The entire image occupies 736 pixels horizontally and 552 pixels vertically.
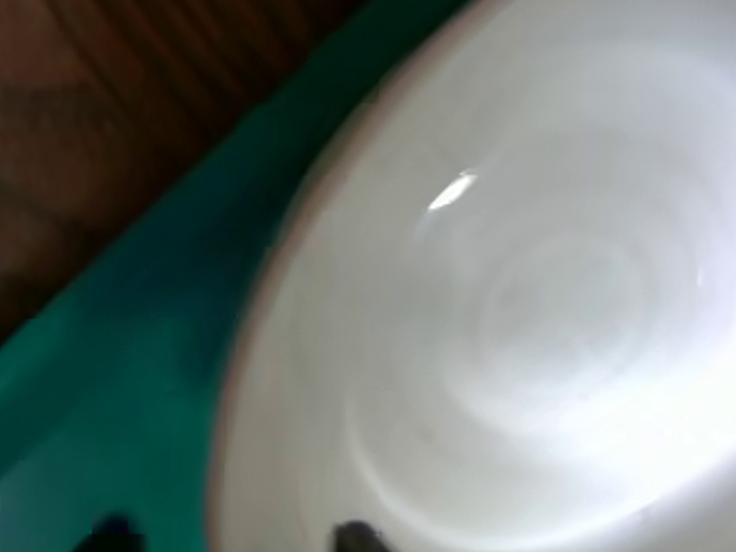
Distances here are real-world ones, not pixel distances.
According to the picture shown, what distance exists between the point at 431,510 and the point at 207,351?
43mm

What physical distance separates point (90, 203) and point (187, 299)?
0.02 meters

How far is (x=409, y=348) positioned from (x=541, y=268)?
23mm

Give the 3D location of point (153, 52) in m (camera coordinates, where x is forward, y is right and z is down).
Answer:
(0.098, -0.030, -0.031)

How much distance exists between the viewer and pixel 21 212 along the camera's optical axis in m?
0.10

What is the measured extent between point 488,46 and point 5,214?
71 millimetres

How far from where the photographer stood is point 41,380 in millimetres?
106

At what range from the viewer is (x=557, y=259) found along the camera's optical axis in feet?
0.37

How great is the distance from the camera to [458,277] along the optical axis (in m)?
0.11

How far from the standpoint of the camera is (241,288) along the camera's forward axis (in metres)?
0.11

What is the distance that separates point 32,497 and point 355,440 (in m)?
0.05

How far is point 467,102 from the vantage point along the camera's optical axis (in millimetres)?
103

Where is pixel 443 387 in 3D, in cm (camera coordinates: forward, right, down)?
(11.4, 1.1, 1.7)

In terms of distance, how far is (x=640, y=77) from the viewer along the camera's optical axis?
107mm

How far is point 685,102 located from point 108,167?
0.267 feet

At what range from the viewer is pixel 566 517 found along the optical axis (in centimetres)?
12.4

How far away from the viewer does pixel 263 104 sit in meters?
0.10

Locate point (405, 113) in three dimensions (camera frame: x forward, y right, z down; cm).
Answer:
(10.0, 0.5, -2.2)
